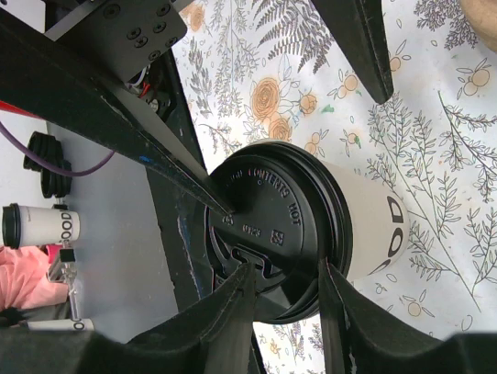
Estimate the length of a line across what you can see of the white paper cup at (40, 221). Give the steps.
Physical span ≈ 7.2 cm
Endpoints: (40, 208), (40, 244)
Span in pixels = 244 - 208 = 36 px
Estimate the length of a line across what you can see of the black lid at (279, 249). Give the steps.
Physical span ≈ 8.3 cm
Endpoints: (279, 143), (279, 323)
Span in pixels = 323 - 143 = 180 px
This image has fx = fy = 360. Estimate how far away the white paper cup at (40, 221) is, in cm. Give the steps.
Distance = focal length · physical span / span in pixels = 360 · 7.2 / 36 = 72.0 cm
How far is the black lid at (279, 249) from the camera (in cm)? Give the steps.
Distance = focal length · physical span / span in pixels = 360 · 8.3 / 180 = 16.6 cm
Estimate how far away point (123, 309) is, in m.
0.585
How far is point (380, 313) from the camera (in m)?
0.092
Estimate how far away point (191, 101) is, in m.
0.436
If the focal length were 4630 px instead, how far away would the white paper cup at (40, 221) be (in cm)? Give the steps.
Distance = focal length · physical span / span in pixels = 4630 · 7.2 / 36 = 926.0 cm
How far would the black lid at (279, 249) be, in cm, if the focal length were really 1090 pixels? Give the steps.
Distance = focal length · physical span / span in pixels = 1090 · 8.3 / 180 = 50.3 cm
